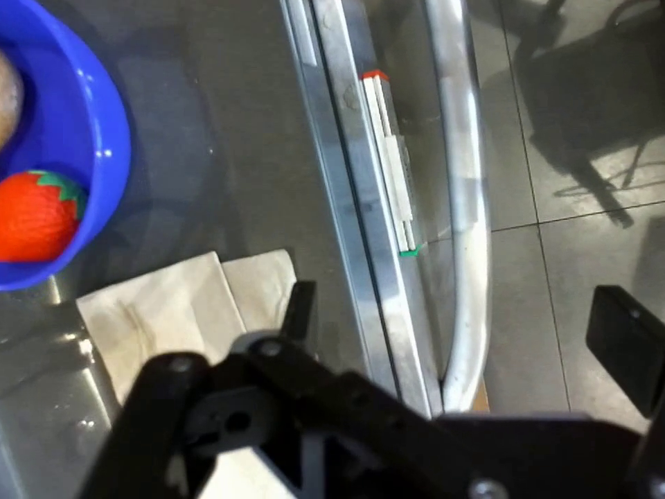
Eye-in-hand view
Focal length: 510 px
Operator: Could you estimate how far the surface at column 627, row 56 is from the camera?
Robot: 92.4 cm
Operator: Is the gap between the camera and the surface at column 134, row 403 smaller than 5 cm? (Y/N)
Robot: N
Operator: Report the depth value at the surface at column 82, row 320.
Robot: 29.4 cm
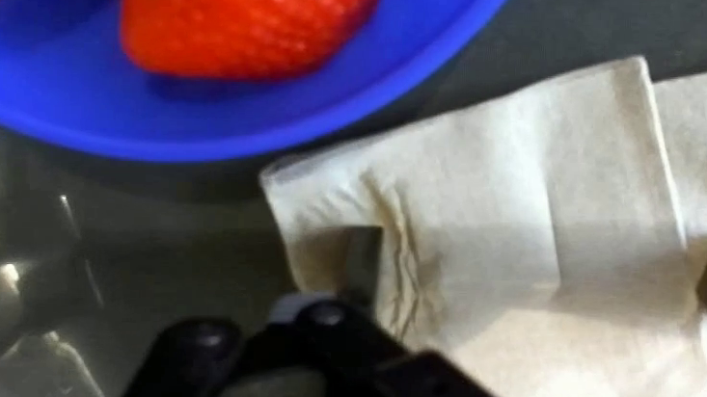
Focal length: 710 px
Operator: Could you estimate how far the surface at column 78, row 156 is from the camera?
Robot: 17.5 cm
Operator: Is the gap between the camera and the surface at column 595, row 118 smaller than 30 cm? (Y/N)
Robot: Y
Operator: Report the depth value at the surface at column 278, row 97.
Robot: 12.4 cm
